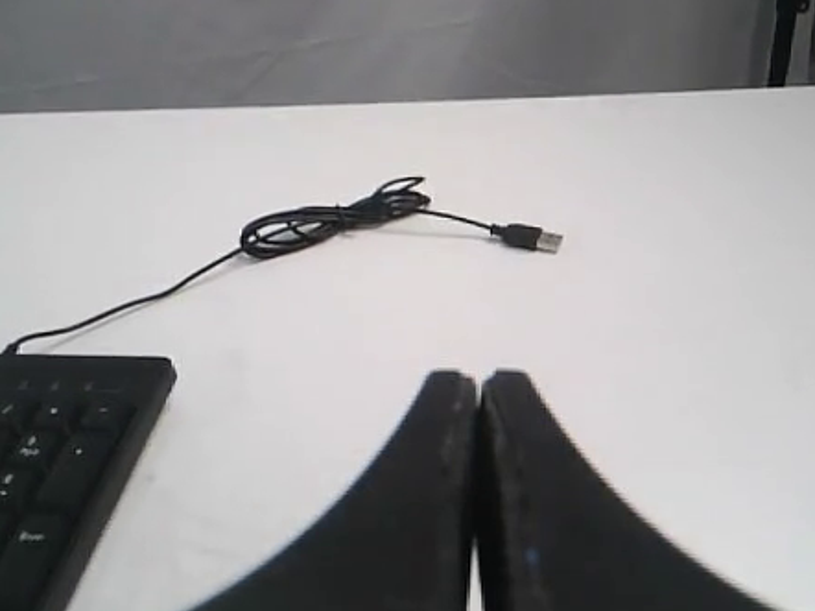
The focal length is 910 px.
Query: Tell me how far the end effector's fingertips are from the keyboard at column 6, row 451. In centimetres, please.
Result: 29.6 cm
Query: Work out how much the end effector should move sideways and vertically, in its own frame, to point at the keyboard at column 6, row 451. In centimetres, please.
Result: 17.5 cm left; 12.9 cm down
